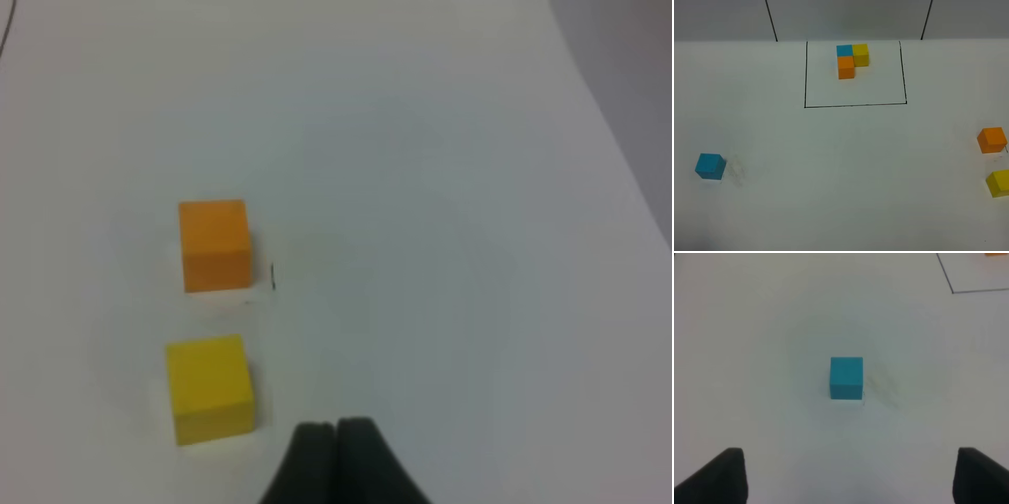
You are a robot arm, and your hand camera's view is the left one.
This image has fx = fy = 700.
1. For alignment with the yellow cube at <209, 388>, would you move the gripper left or right?
Left
2. how far is the orange cube at <213, 243> in front of gripper along the direction its pointing
29.4 cm
3. For alignment with the orange cube at <213, 243>, what lateral step should the arm take?
4.8 cm to the left
